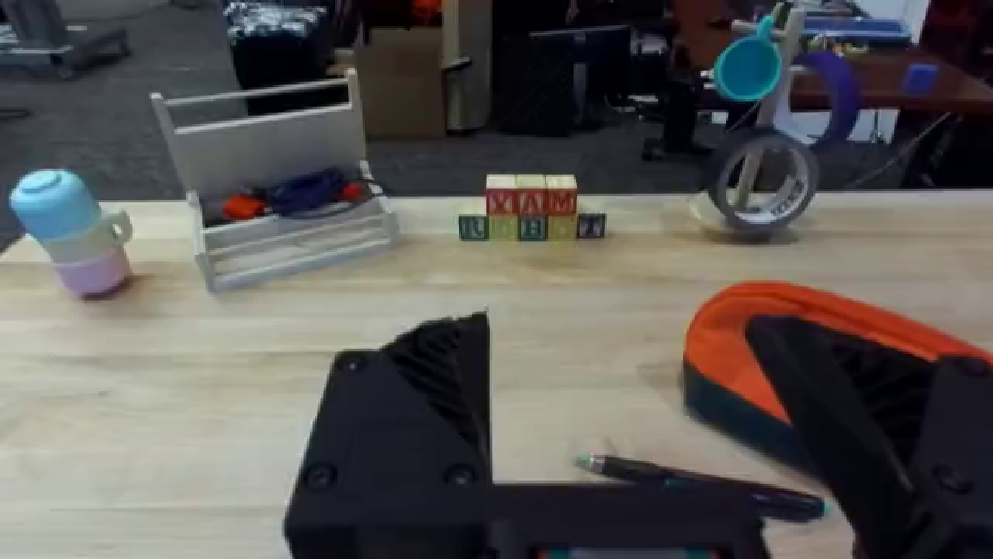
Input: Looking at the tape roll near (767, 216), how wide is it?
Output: 0.103 metres
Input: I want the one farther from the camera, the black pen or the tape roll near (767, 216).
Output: The tape roll
